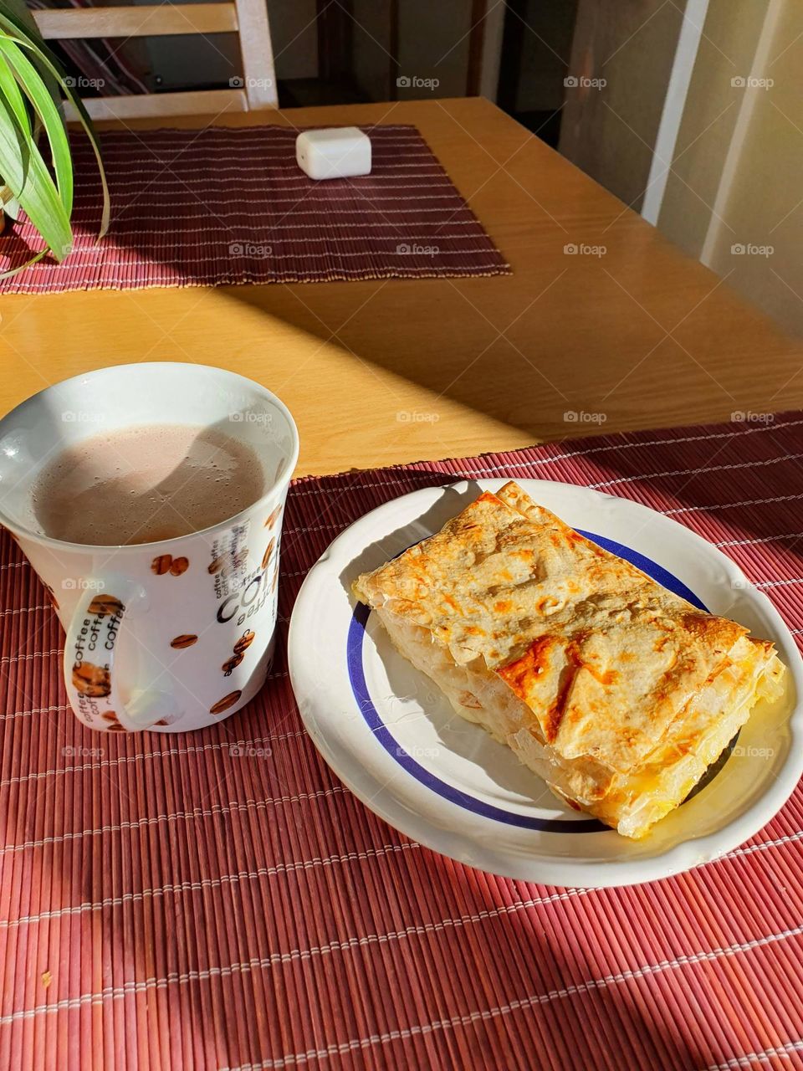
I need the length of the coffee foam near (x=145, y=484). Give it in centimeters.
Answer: Approx. 7.6cm.
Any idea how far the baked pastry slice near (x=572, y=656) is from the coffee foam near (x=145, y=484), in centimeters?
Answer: Approx. 15.0cm.
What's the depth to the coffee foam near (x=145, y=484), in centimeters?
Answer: Approx. 38.2cm.
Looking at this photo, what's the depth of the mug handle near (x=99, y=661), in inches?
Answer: Approx. 13.4in.
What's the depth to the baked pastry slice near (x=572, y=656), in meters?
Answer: Approx. 0.366m.
